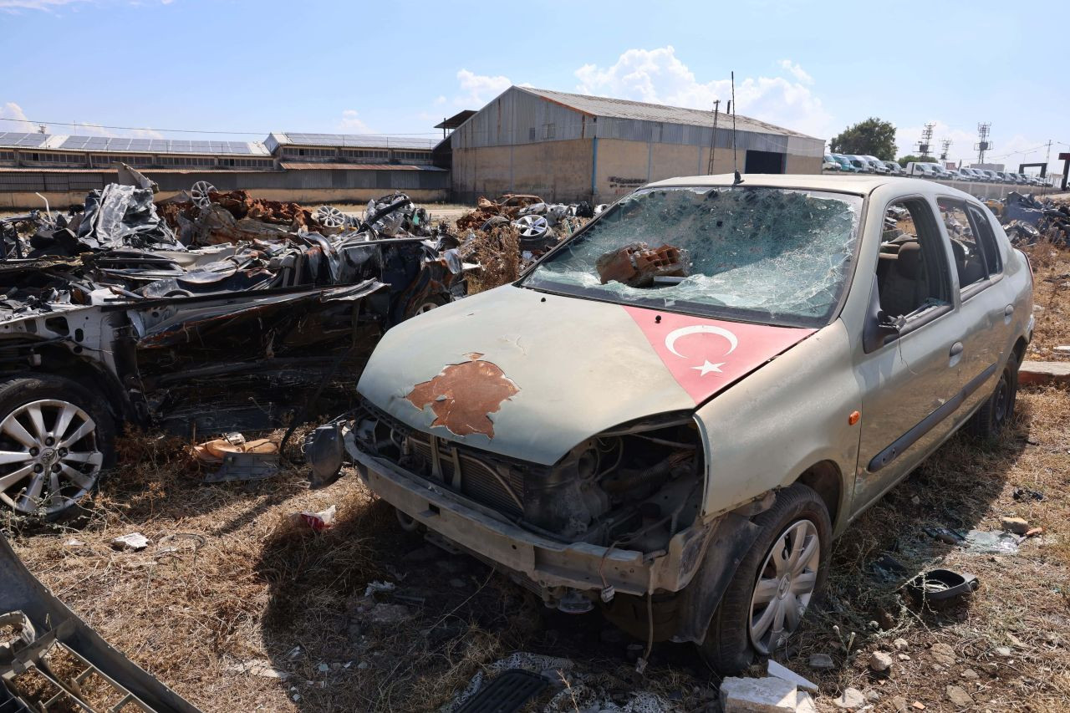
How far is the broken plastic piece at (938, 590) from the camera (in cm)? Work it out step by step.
Opposite edges: (910, 595), (977, 578)
Real size ≈ 30.8 cm
Apparent size = √((977 − 910)² + (595 − 578)²) = 69 px
Focal length ≈ 700 px
Distance from the camera = focal length × real size / apparent size = 700 × 30.8 / 69 = 312.5 cm
